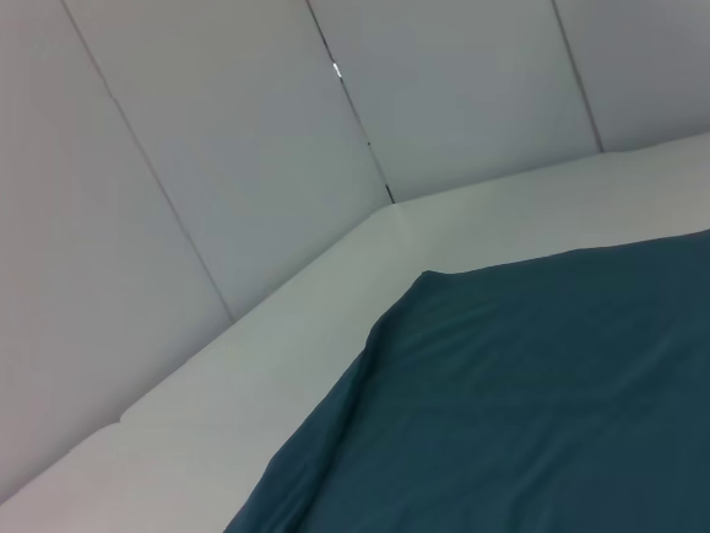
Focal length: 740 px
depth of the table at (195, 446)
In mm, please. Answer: approximately 692 millimeters
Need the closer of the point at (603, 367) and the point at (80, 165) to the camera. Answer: the point at (603, 367)
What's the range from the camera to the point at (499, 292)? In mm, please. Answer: approximately 706 millimeters
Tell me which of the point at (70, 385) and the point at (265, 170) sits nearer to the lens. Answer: the point at (70, 385)
